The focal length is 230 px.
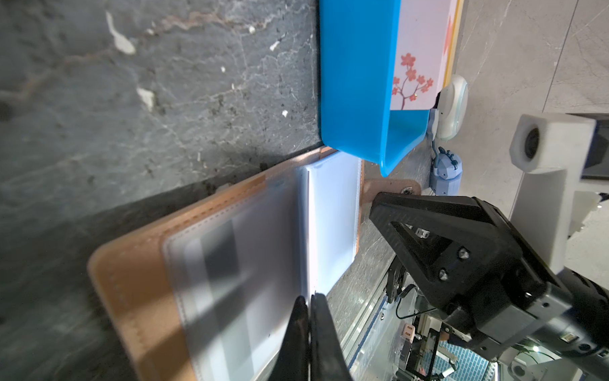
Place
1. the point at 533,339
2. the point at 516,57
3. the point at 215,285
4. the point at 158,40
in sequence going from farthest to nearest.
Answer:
the point at 516,57, the point at 533,339, the point at 215,285, the point at 158,40

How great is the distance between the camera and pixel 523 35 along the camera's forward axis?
1.495ft

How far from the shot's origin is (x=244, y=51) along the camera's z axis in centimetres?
8.0

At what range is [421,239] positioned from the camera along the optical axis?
0.18m

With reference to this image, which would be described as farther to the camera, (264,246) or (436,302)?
(436,302)

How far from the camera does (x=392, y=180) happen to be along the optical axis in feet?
0.60

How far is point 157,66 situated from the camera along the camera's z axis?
0.06m

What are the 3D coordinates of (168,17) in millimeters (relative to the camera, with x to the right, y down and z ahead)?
(-37, -44, 61)

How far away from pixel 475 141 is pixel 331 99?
618 mm

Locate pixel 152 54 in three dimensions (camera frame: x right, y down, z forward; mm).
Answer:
(-40, -34, 60)

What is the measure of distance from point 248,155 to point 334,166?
0.06m

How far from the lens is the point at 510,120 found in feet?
1.66

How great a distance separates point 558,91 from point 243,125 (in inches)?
26.92

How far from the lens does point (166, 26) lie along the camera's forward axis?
61mm

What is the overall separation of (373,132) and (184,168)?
0.07m

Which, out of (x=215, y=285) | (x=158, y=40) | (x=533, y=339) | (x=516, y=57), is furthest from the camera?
(x=516, y=57)

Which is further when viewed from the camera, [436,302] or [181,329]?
[436,302]

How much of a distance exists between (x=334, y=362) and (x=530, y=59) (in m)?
0.69

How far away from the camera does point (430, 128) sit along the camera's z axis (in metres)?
0.33

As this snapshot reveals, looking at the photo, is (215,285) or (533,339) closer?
(215,285)

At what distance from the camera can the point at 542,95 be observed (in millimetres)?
464

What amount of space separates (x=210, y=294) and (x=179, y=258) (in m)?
0.02

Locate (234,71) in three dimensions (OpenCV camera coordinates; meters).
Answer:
(-0.025, -0.040, 0.079)
